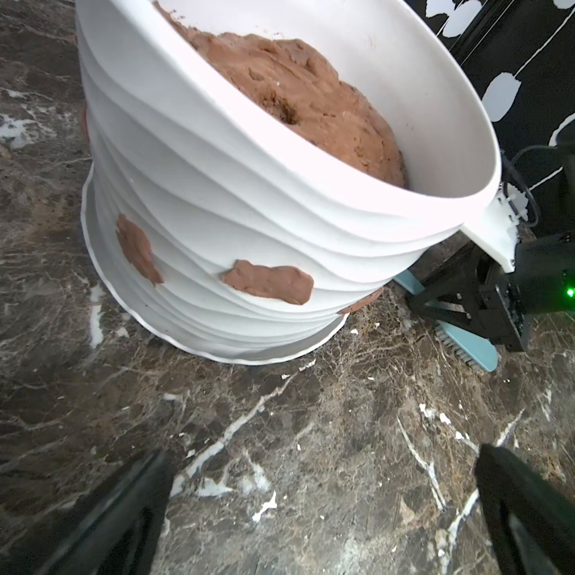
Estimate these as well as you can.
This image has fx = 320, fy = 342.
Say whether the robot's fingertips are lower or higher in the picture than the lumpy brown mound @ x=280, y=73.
lower
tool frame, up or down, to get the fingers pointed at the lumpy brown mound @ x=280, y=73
up
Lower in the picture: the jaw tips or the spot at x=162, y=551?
the spot at x=162, y=551
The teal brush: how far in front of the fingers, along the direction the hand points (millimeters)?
214
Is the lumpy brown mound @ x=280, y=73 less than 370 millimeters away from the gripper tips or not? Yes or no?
yes
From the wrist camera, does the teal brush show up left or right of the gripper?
right
